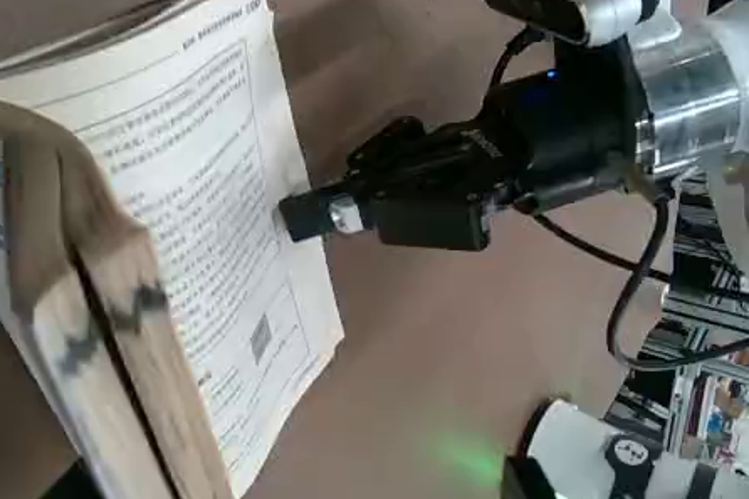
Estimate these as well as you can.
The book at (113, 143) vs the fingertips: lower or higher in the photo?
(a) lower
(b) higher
b
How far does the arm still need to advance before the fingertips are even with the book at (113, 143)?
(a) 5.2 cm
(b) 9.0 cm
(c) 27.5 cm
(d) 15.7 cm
b
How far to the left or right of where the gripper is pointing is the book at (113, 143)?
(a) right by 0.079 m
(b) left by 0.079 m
b
